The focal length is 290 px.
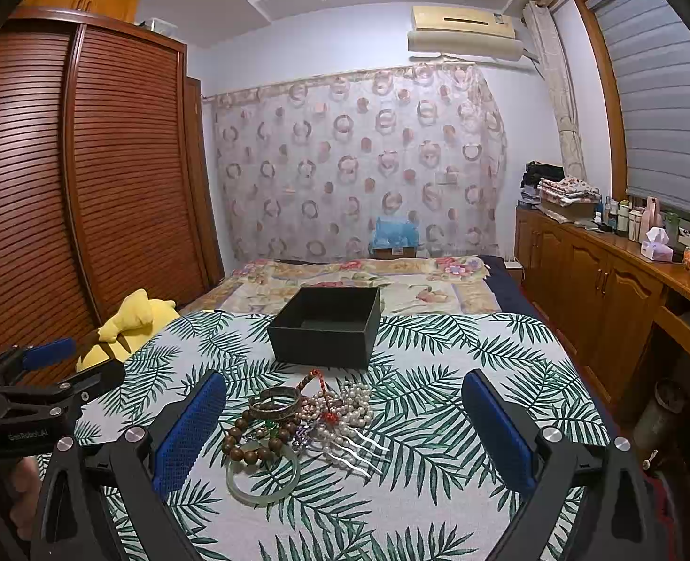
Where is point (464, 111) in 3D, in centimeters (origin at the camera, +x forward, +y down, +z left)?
(174.9, -125.9, -87.7)

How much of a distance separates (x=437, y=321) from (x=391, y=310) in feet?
2.120

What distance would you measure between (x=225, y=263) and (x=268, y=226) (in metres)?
0.587

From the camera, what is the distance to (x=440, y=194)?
6.612ft

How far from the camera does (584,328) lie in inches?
42.73

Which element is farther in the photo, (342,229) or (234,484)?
(342,229)

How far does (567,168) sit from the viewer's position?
145.2cm

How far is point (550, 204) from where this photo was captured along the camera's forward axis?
1.424 metres

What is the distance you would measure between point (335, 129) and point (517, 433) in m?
2.240

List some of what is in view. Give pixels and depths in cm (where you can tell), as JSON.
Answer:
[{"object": "black box", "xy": [321, 347], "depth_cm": 34.6}, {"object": "clear hair comb", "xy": [353, 448]}, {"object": "brown wooden bead bracelet", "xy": [252, 441]}, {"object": "red beaded cord", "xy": [318, 387]}, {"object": "silver cuff", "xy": [275, 400], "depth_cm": 30.8}, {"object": "pale green bangle", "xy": [262, 477]}]

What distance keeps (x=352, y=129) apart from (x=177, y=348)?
78.65 inches

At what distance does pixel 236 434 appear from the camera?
25.0 cm

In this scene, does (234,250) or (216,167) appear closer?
(216,167)

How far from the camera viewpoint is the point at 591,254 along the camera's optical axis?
103.0 centimetres

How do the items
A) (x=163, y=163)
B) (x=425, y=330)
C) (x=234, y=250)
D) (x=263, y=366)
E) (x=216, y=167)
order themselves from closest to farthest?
(x=263, y=366) < (x=425, y=330) < (x=163, y=163) < (x=216, y=167) < (x=234, y=250)

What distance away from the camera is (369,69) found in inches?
68.96

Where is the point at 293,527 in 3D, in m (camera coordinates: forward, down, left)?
(0.162, 0.192, 0.040)

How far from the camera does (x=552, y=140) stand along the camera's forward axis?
1652 mm
